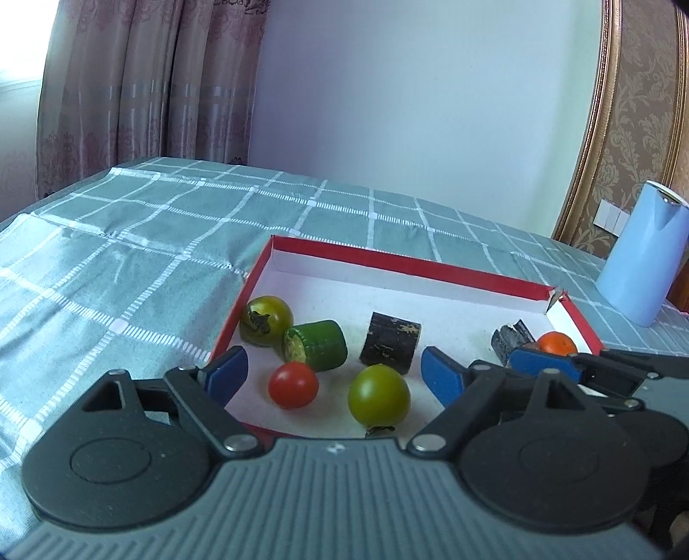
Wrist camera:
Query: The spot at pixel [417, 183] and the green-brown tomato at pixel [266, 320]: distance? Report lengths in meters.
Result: 1.021 m
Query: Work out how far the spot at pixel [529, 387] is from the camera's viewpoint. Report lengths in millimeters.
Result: 77 mm
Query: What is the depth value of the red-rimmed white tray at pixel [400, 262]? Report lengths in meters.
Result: 0.295 m
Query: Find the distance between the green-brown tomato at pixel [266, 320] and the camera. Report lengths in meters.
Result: 0.193 m
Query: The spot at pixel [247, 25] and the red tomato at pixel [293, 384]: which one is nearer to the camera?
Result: the red tomato at pixel [293, 384]
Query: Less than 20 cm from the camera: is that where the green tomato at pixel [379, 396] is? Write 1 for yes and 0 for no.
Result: 1
